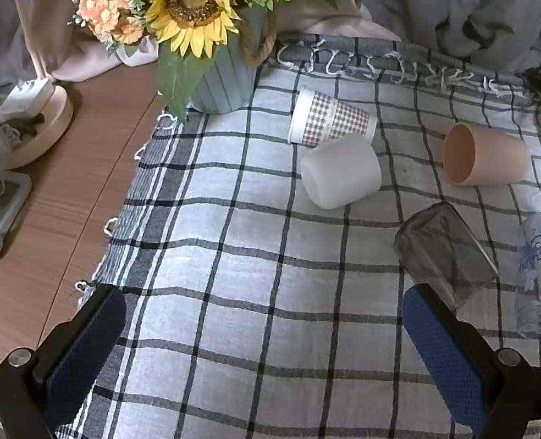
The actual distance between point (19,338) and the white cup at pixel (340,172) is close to 38.8 cm.
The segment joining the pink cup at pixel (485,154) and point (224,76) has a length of 32.3 cm.
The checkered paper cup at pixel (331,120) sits 35.7 cm from the camera.
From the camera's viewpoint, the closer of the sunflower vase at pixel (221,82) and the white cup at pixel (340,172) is the white cup.
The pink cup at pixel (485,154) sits 31.8 cm from the camera.
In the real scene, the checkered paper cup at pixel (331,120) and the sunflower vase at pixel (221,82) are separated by 14.8 cm, point to point.
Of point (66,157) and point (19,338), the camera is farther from point (66,157).
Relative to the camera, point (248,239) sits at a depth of 33.9 cm.
